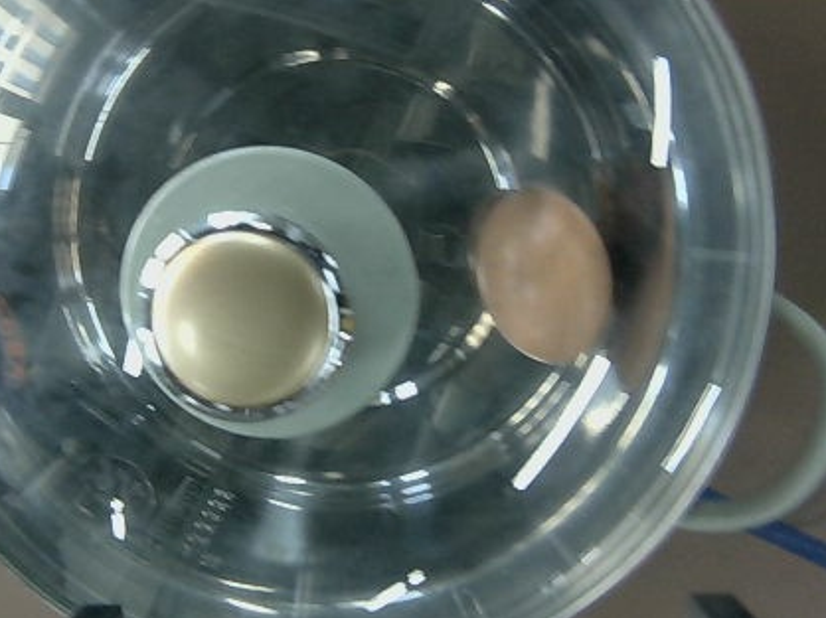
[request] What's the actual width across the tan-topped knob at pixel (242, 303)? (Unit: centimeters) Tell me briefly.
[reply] About 3.8 cm across.
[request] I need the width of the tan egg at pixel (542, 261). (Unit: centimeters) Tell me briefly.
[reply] About 4.4 cm, judging by the image.
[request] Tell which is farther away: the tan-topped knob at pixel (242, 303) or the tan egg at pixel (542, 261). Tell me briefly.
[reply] The tan egg is further.
